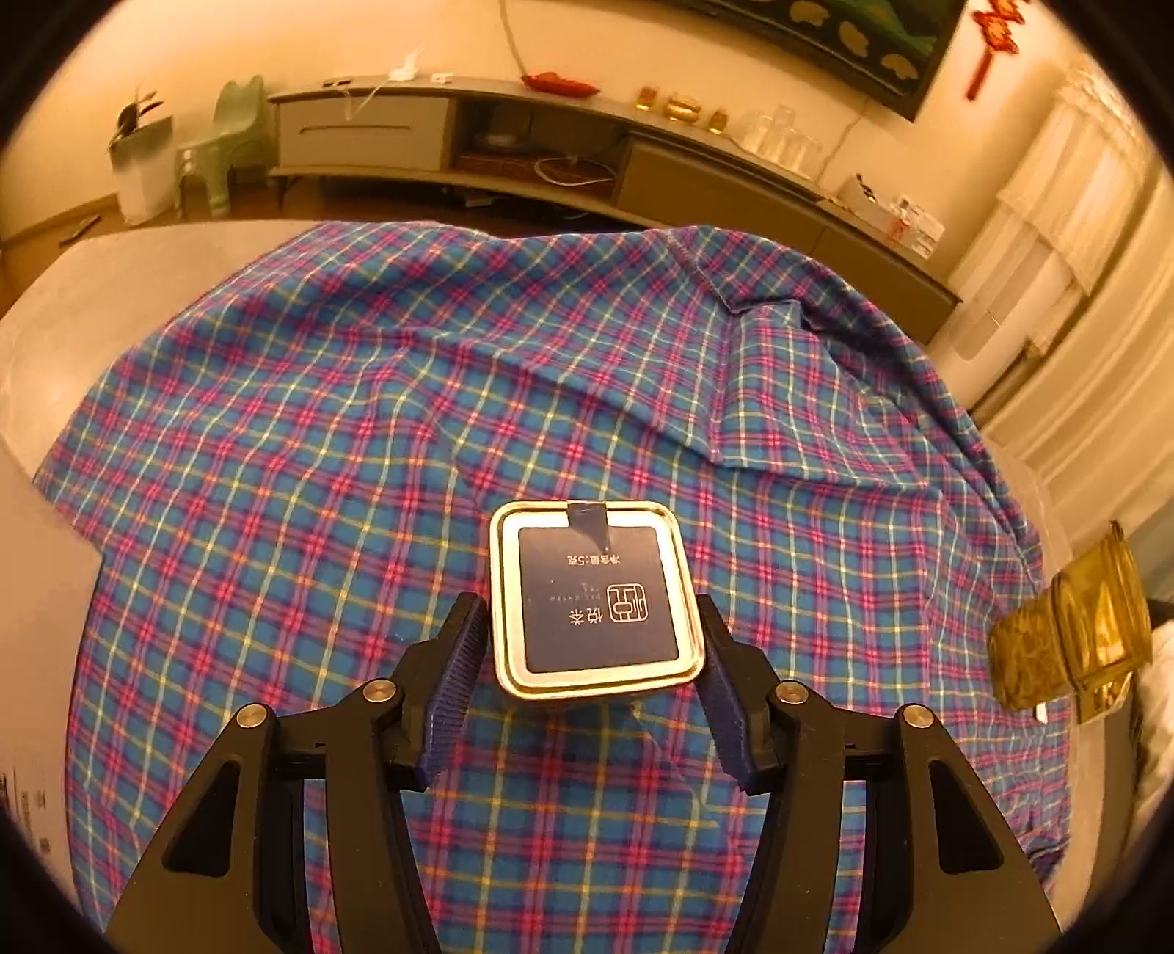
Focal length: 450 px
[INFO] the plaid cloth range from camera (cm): 16
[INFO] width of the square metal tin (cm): 5
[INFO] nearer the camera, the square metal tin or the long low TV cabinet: square metal tin
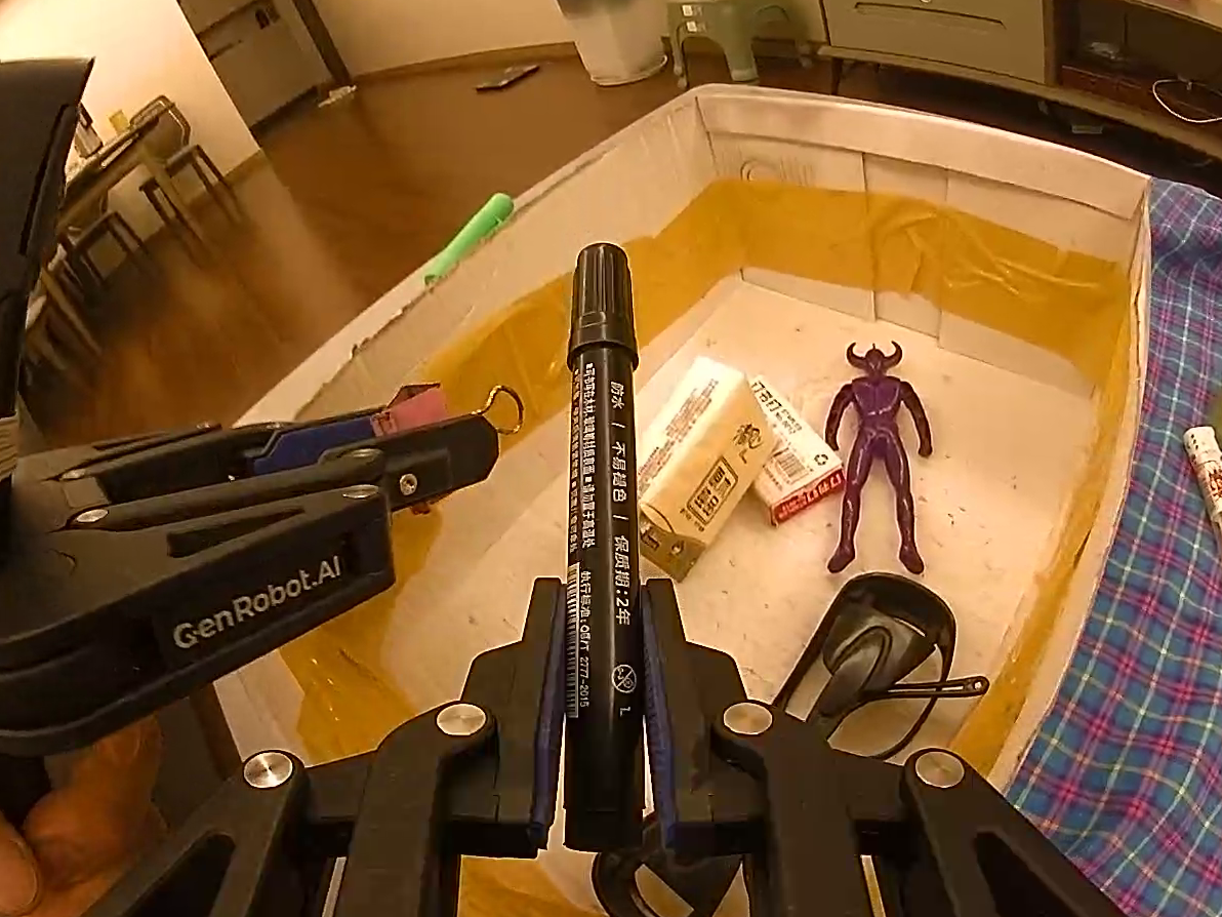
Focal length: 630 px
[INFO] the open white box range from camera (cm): 22
